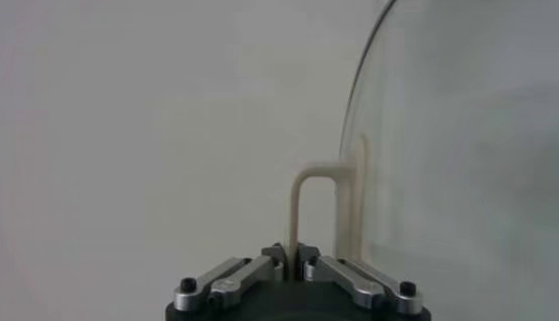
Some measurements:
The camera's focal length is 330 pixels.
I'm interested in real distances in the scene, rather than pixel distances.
Pixel (x=224, y=115) and pixel (x=124, y=58): distance? Say it as you would aloud.
Nineteen centimetres
Pixel (x=120, y=227) and pixel (x=316, y=64): distance? Say it as you would aloud.
Forty-three centimetres
Pixel (x=175, y=8) and pixel (x=165, y=232): distance? Say it as you would aloud.
Thirty-seven centimetres
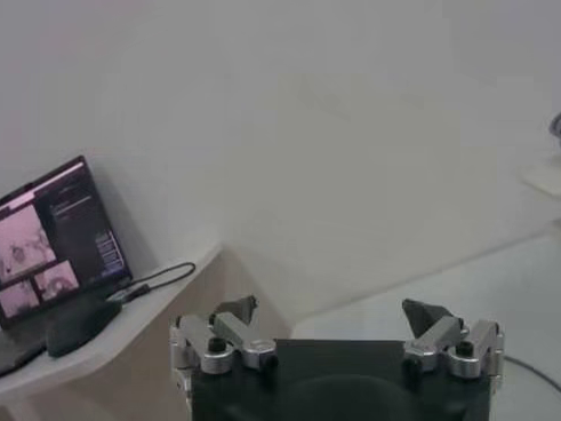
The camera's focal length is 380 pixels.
Pixel (x=535, y=50) and pixel (x=78, y=255): distance? Say it as you would aloud.
Eighty-eight centimetres
Pixel (x=42, y=287) and pixel (x=258, y=245): distance? Say it as you would aloud.
Forty-seven centimetres
Pixel (x=528, y=106) and pixel (x=265, y=246): distance? Say it as you would aloud.
Fifty centimetres
